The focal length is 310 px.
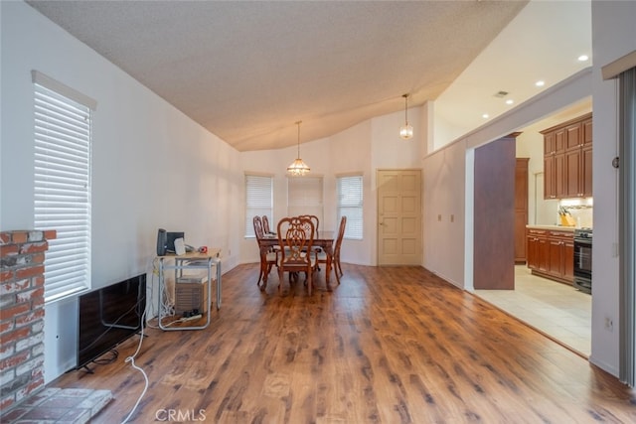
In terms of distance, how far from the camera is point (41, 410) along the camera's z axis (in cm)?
166

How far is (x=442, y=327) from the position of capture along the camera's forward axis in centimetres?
306

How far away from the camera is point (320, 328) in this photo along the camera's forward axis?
9.89 feet

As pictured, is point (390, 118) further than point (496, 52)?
Yes

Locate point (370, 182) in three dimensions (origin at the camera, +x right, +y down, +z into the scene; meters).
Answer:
(1.10, -0.63, 6.50)

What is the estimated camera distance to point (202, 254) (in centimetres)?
314

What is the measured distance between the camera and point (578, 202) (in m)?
5.39

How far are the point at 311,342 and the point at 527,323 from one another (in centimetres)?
225

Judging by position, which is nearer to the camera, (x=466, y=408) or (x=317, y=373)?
(x=466, y=408)

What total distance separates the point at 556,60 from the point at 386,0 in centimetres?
323

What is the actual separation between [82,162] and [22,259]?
0.90m

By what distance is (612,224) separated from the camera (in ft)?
6.98

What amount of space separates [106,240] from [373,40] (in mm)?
3167

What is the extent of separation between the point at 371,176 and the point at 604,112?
14.4 ft

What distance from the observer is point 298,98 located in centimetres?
432

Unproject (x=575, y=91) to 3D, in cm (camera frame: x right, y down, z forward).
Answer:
(206, -96, 246)

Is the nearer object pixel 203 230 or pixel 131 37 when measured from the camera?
pixel 131 37

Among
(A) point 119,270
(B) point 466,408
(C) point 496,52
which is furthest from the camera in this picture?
(C) point 496,52

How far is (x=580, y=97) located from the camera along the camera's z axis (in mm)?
2420

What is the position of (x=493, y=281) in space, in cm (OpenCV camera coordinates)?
(260, 103, 457)

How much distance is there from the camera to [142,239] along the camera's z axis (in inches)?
121

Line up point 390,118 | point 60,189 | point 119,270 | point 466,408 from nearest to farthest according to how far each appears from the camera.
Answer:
point 466,408 < point 60,189 < point 119,270 < point 390,118

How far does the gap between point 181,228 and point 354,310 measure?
93.1 inches
